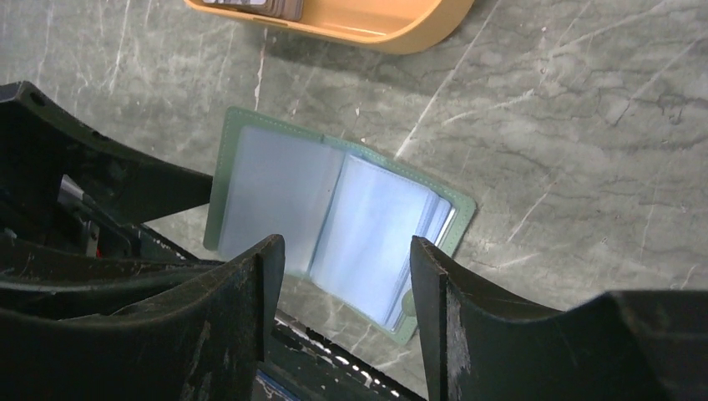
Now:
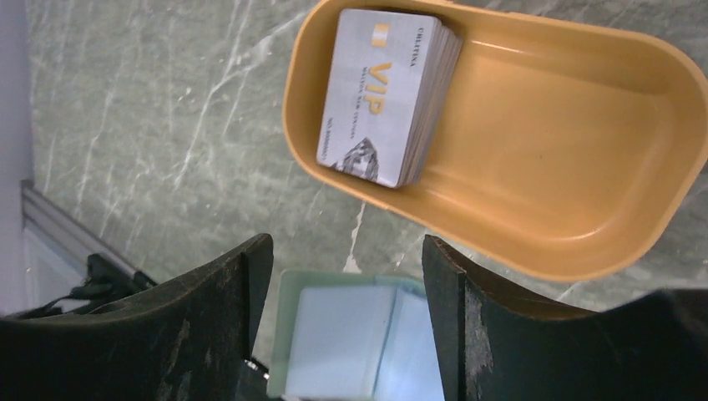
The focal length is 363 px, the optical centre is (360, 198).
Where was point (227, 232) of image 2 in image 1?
[155, 125]
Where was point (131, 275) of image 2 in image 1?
[80, 195]
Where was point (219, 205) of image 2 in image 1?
[146, 100]
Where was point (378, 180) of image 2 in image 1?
[252, 2]
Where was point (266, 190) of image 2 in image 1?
[183, 70]
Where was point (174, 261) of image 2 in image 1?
hidden
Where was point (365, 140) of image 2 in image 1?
out of view
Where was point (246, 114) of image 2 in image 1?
out of view
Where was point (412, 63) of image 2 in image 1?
out of view
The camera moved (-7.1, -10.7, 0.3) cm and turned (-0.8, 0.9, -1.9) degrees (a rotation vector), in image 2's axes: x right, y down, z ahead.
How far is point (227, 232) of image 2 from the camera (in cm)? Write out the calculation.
Match in image 1: (155, 125)
Lens distortion: small
Corrected for the turn = (155, 125) rotated by (0.8, -0.9, 1.9) degrees = (149, 112)
Disparity in y = 112 − 232 = -120 px
Pixels from centre = 112 − 198 = -86 px
Depth = (focal length × move down − pixels from centre × move ahead) ÷ disparity = (363 × (-10.7) − (-86) × 0.3) ÷ (-120) = (-3884.1 − (-25.8)) ÷ (-120) = -3858.3 ÷ (-120) = 32.2 cm
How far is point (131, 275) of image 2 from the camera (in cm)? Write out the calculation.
Match in image 1: (80, 195)
Lens distortion: small
Corrected for the turn = (80, 195) rotated by (0.8, -0.9, 1.9) degrees = (71, 180)
Disparity in y = 180 − 275 = -95 px
Pixels from centre = 180 − 198 = -18 px
Depth = (focal length × move down − pixels from centre × move ahead) ÷ disparity = (363 × (-10.7) − (-18) × 0.3) ÷ (-95) = (-3884.1 − (-5.4)) ÷ (-95) = -3878.7 ÷ (-95) = 40.8 cm
